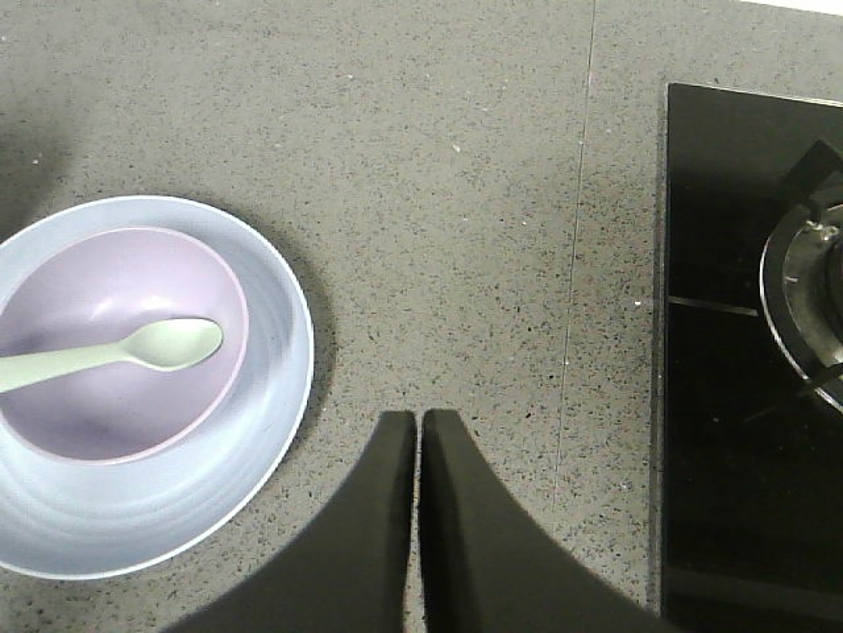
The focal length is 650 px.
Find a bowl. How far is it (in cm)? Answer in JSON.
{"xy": [112, 282], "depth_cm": 39.7}
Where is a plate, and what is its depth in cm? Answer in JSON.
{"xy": [77, 521], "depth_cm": 34.4}
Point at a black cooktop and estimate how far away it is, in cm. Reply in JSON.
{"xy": [754, 484], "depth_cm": 37.2}
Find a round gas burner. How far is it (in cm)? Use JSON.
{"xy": [800, 280], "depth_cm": 42.4}
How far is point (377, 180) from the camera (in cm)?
46.3
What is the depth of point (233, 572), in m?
0.346
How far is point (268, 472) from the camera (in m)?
0.346
